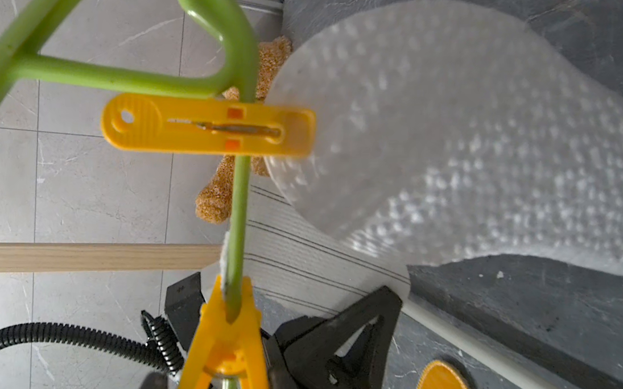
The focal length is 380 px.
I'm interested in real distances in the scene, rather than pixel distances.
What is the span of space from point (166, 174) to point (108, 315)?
0.299 metres

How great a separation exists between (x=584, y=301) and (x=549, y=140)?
7.78 inches

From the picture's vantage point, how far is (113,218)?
2.261ft

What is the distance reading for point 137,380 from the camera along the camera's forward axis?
782 millimetres

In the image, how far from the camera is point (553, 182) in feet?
0.516

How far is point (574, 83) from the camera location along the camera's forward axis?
0.151m

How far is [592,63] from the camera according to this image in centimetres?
29.9

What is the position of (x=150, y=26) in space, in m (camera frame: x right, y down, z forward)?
(-0.300, -0.293, 0.650)

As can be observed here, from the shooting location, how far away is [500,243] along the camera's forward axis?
165 mm

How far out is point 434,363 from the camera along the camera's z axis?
39.8 centimetres

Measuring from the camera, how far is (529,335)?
33.3 centimetres

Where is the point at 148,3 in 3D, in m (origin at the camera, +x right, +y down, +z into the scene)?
(-0.301, -0.330, 0.640)

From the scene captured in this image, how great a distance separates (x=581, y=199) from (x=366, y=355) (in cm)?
15.8

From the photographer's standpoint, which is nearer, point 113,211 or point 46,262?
point 46,262

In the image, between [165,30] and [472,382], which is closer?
[472,382]

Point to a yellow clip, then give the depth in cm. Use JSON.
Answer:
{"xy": [221, 350], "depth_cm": 10.8}

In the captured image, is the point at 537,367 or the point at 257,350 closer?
the point at 257,350

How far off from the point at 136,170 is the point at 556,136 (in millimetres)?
687

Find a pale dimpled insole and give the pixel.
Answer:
[495, 144]
